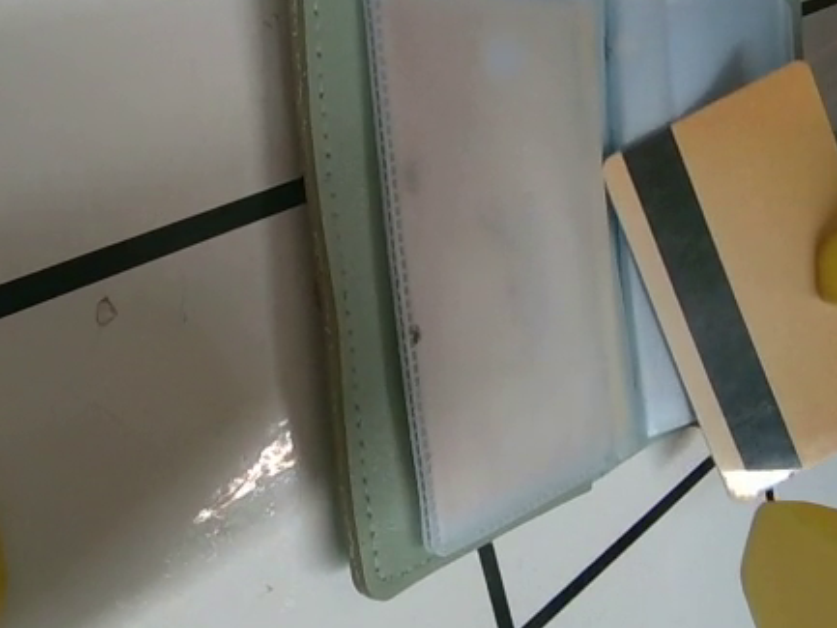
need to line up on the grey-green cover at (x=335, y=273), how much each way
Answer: 0.005 meters to the left, then 0.018 meters up
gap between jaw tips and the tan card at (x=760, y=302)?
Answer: 0.118 meters
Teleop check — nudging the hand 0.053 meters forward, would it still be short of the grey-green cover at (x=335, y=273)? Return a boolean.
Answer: False
